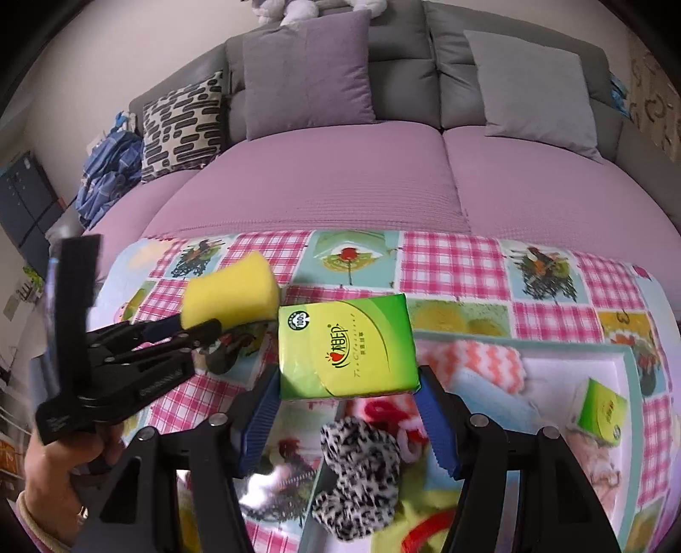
<question>Which has the larger depth value, the leopard scrunchie seen at x=362, y=463 or the green tissue pack seen at x=344, y=347? Answer in a sentence.</question>
<answer>The leopard scrunchie is farther.</answer>
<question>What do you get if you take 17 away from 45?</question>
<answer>28</answer>
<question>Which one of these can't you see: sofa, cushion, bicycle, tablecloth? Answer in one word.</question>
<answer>Bicycle</answer>
<question>Measure the straight-line distance from the spot at x=513, y=267 to the green tissue pack seen at x=344, y=347. Round it. Tell me briefly.</question>
<answer>Just about 25 cm.</answer>
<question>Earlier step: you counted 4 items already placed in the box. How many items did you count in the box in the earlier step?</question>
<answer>4 items</answer>
<question>What's the range from the camera to the pink zigzag cloth seen at x=481, y=362? Round it. Answer in a sentence.</question>
<answer>The camera is 18 cm from the pink zigzag cloth seen at x=481, y=362.</answer>
<question>Distance, the pink zigzag cloth seen at x=481, y=362 to the spot at x=163, y=243? Round it. Answer in a sentence.</question>
<answer>I'd say 56 cm.</answer>
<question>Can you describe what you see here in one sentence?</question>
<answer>A black gripper holds a green and yellow pack above a table with a patterned cloth and a box of fabric items, while another gripper holds a yellow sponge-like block in front of a sofa.</answer>
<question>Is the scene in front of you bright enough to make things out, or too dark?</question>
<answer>Bright enough</answer>
